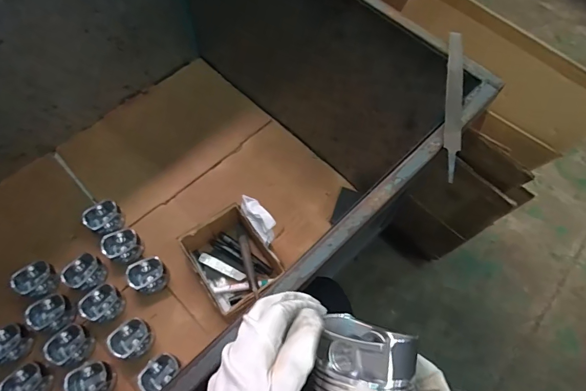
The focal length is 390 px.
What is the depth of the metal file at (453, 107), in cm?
50.3
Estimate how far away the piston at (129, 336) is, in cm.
81.5
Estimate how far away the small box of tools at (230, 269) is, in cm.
86.1
